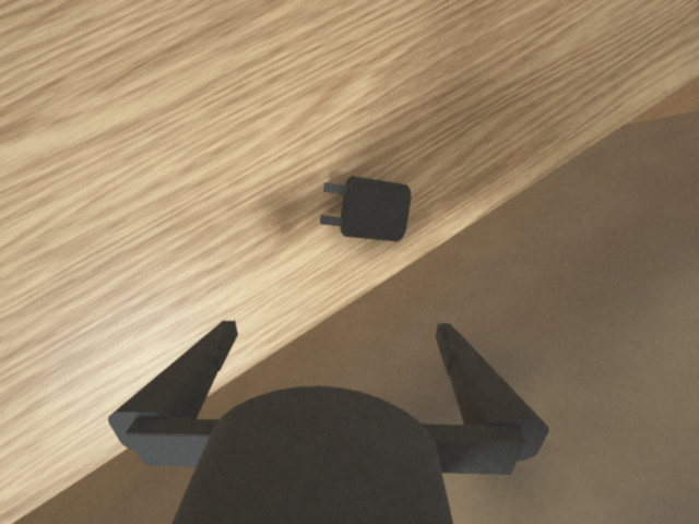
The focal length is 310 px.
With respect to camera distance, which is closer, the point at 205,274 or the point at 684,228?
the point at 205,274

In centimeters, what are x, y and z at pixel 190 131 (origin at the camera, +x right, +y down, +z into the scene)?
(-9.8, -8.1, 19.1)

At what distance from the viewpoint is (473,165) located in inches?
9.77

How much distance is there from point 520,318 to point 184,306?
0.29 meters

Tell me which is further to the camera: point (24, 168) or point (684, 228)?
point (684, 228)

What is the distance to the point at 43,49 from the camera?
0.17 m

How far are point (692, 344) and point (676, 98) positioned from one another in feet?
6.85

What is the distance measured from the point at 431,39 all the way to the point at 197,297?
9.63 inches

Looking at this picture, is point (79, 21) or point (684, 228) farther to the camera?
point (684, 228)

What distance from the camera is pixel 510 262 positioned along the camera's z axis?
37.3cm

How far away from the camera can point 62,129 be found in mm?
174

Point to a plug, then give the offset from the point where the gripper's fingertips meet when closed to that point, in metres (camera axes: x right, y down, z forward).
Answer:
(370,209), offset (0.021, -0.069, 0.054)

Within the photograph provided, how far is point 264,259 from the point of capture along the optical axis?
8.64 inches

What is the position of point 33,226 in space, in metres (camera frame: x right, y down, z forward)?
(-0.184, -0.021, 0.180)

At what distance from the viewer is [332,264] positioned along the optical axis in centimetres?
23.4

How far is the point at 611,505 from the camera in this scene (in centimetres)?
15.5

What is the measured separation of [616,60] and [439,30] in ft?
0.56

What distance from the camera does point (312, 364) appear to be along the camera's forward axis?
0.40 m
